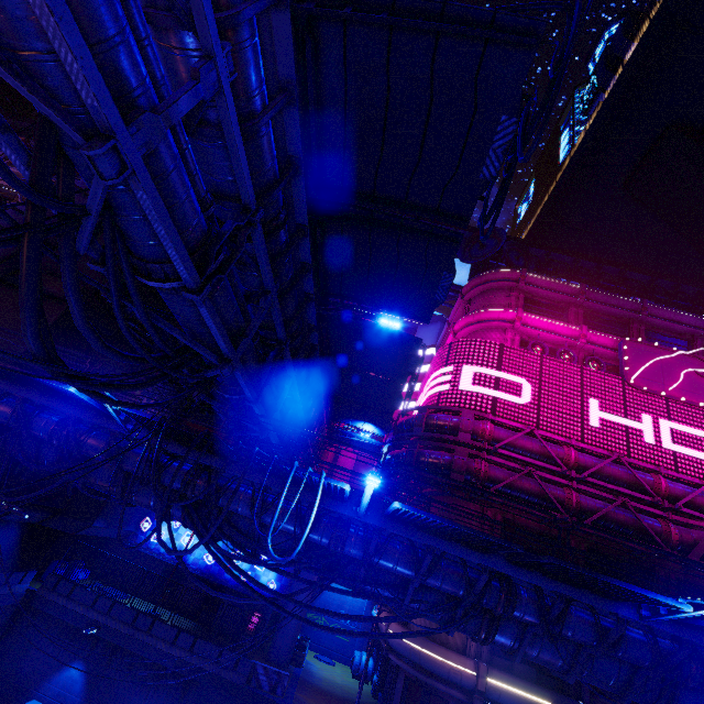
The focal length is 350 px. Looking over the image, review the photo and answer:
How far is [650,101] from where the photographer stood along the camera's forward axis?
43219 millimetres

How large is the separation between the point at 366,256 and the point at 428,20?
579 centimetres

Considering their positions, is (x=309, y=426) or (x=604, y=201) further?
(x=604, y=201)

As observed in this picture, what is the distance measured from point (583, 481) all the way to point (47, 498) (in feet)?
101

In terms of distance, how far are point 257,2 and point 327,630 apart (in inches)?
560

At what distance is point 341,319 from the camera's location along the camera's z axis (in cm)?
1436

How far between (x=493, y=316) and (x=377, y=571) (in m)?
23.4

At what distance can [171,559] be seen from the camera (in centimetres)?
2573

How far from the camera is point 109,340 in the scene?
21.9m

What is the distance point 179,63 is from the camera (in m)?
5.67

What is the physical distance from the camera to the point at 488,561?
9.38 metres

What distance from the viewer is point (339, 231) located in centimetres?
1053

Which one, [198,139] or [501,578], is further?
[501,578]

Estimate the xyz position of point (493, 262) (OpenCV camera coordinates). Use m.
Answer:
(16.58, -10.51, 41.28)

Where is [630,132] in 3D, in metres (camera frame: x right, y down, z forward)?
(36.61, -28.81, 46.22)

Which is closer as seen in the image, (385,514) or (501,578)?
(385,514)

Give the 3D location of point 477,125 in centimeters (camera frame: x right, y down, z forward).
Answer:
(255, -458, 714)

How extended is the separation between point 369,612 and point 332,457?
1304 centimetres

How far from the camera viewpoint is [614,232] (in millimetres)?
56812

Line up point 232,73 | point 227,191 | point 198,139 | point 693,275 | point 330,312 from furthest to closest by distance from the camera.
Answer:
point 693,275 > point 330,312 > point 227,191 > point 198,139 > point 232,73

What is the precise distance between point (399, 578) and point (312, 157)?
12.2m

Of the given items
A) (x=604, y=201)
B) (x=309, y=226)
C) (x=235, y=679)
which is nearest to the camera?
(x=309, y=226)

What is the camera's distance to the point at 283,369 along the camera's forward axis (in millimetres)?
14695
